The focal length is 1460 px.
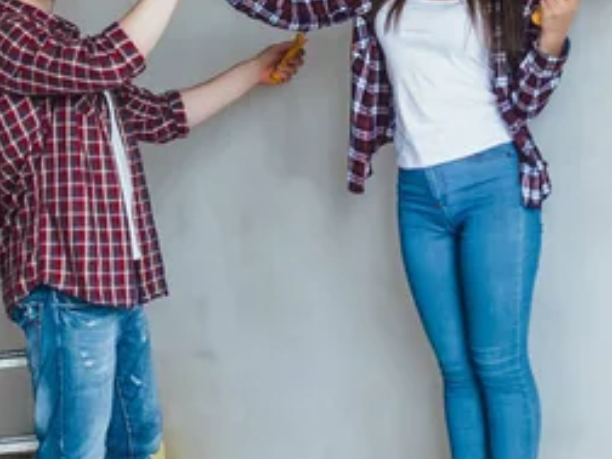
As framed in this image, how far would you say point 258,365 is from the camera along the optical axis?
3881 millimetres

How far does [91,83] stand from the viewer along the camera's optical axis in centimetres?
288

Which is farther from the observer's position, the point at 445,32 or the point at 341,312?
the point at 341,312

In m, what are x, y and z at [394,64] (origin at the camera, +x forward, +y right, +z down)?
(2.93, 0.18, -0.33)

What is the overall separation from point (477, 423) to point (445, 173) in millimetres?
521

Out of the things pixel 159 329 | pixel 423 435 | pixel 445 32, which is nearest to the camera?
pixel 445 32

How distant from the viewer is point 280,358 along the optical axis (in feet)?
12.5

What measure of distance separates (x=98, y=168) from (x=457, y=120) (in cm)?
73

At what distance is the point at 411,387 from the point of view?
11.2 feet

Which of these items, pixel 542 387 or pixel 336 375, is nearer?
pixel 542 387

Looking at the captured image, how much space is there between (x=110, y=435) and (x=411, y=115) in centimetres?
100

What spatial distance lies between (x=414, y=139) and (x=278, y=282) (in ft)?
3.17

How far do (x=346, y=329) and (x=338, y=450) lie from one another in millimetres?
317

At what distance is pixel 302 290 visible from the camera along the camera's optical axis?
3.69m

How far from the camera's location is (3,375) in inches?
197

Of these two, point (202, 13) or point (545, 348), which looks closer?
point (545, 348)

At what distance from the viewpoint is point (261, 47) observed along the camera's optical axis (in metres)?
3.69

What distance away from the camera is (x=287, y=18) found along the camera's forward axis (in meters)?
3.07

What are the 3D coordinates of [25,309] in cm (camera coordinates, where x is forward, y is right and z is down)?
(302, -57, 16)

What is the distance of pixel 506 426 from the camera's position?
2878 millimetres

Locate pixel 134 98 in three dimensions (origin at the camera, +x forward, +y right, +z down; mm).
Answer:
(3271, -376, -290)

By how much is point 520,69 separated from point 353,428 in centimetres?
117

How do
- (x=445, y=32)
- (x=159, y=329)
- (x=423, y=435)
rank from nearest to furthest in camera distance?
1. (x=445, y=32)
2. (x=423, y=435)
3. (x=159, y=329)
